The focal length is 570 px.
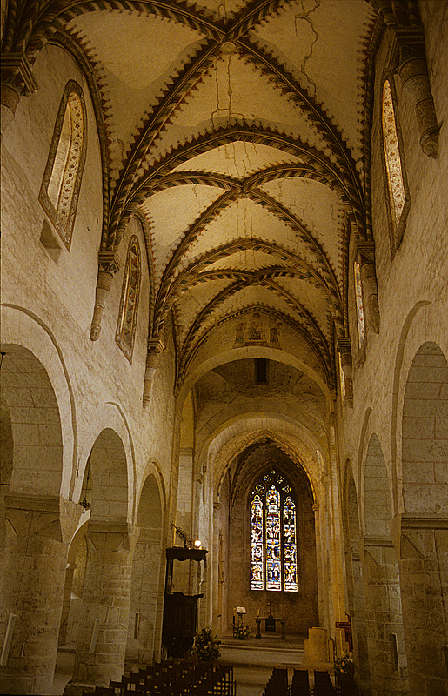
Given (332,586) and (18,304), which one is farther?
(332,586)

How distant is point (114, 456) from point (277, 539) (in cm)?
2313

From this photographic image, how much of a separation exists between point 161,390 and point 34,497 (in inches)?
280

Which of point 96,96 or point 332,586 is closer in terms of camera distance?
point 96,96

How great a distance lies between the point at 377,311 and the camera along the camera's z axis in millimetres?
9023

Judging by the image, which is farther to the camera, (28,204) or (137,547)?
(137,547)

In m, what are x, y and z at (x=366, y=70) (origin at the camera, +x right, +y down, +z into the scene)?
(2.17, -4.22, 8.66)

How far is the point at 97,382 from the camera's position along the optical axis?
9.72m

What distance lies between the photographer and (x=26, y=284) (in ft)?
22.7

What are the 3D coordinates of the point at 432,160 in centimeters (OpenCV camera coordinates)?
(211, -189, 576)

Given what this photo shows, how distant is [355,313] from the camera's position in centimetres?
1204

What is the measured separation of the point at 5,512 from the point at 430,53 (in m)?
7.87

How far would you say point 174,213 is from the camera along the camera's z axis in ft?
42.0

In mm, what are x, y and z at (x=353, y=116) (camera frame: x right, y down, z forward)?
(2145, -3836, 9445)

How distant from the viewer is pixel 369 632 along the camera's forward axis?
1081cm

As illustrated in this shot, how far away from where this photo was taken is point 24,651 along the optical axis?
296 inches

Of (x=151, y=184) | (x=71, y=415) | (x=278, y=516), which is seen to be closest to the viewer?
(x=71, y=415)

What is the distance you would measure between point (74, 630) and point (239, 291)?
13161mm

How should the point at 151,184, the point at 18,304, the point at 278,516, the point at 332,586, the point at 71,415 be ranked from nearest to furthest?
the point at 18,304, the point at 71,415, the point at 151,184, the point at 332,586, the point at 278,516

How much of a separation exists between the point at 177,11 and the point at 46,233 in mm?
3906

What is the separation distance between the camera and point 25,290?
6.89m

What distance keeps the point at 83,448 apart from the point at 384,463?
5539 mm

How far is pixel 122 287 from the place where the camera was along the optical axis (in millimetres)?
11406
